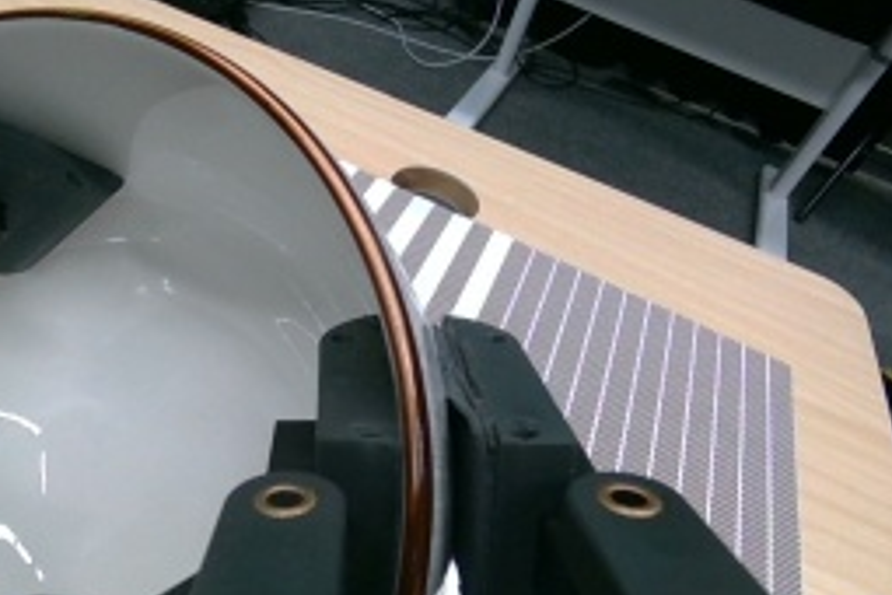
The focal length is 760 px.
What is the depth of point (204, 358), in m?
0.128
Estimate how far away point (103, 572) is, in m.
0.128
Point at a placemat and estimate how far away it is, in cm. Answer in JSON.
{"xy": [673, 397], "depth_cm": 34.2}
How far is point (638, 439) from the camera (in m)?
0.319
